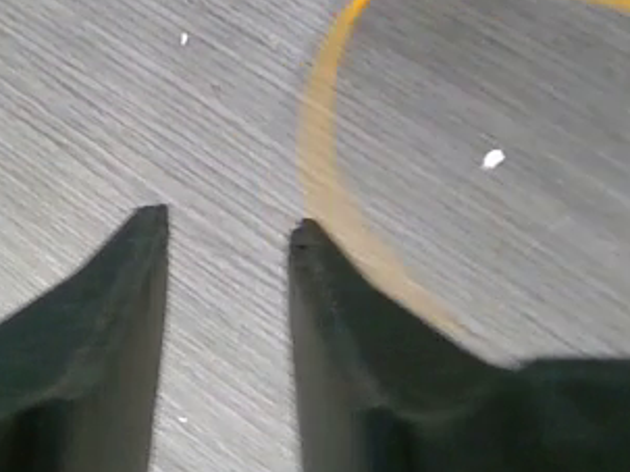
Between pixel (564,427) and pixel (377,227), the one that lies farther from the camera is pixel (377,227).
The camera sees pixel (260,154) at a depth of 20.7 cm.
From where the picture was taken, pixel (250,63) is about 19.5 cm away.
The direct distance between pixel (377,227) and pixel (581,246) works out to 4.7 cm.
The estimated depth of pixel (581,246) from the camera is 18.8 cm.
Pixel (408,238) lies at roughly 20.3 cm from the camera.
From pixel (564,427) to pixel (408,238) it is 16.8 cm.
